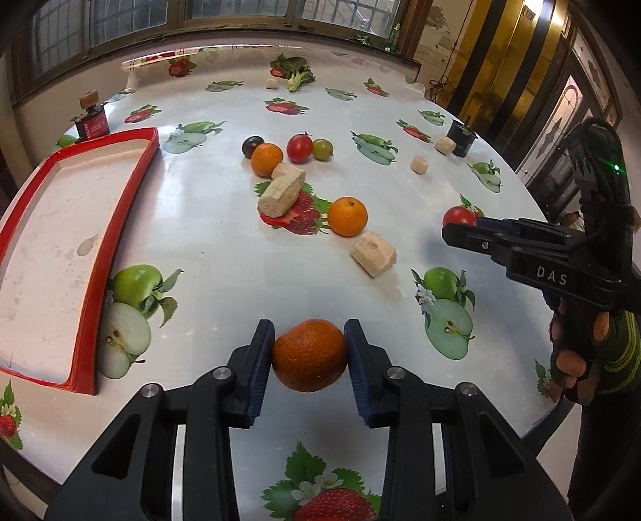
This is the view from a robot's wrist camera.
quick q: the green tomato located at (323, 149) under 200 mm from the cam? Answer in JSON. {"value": false}
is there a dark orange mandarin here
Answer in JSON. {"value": true}
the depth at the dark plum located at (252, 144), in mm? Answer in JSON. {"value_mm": 247}
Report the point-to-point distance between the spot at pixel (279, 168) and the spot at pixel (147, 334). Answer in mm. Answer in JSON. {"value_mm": 184}
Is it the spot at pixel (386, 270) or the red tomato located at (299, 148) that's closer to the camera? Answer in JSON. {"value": "spot at pixel (386, 270)"}
